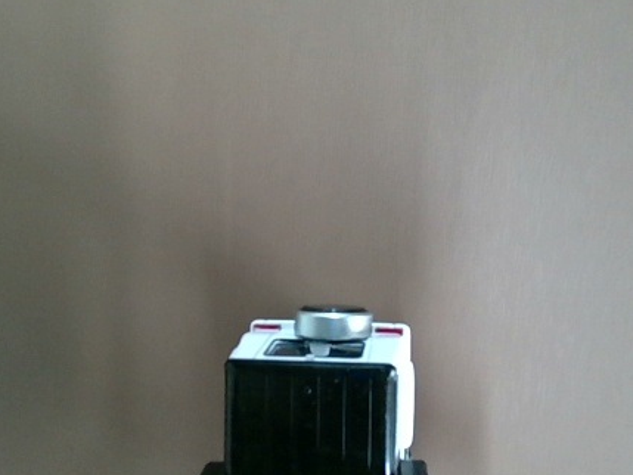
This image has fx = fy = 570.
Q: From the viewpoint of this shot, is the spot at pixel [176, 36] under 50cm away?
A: yes
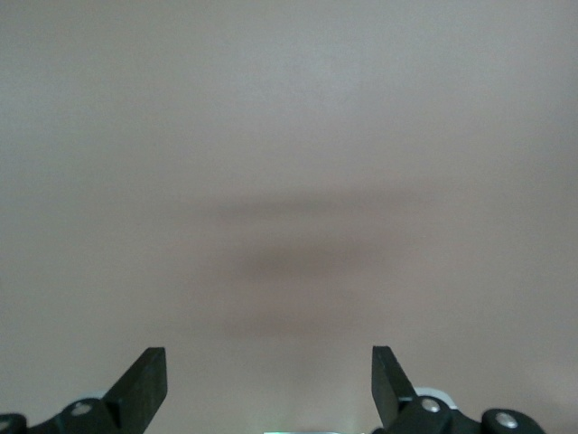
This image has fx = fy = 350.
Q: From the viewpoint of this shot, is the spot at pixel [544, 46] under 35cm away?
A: no
